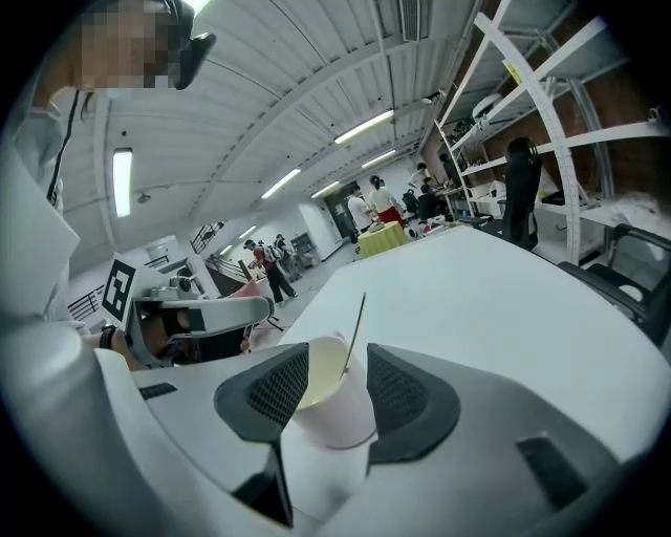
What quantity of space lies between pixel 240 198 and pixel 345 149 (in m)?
3.218

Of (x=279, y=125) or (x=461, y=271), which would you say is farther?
(x=279, y=125)

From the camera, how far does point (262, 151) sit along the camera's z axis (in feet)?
8.100

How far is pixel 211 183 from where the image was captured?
2.339 meters

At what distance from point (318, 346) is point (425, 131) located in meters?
5.966

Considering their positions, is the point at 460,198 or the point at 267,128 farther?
the point at 460,198

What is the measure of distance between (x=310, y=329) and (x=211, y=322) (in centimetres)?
30.7

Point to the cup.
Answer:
[336, 414]

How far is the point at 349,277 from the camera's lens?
64.0cm

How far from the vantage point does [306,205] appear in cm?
478.9

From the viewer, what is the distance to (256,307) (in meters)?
0.145

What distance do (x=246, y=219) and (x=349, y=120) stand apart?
4.028 m

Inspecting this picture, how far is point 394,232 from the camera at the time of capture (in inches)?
74.78

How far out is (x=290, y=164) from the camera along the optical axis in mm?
3474

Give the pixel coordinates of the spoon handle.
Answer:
(359, 318)

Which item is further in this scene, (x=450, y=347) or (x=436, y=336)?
(x=436, y=336)

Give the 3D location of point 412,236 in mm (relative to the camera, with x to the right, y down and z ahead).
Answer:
(1558, -622, 3041)

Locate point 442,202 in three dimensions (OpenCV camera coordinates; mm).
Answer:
(2665, -1602, 3383)

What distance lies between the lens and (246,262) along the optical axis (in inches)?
199.37
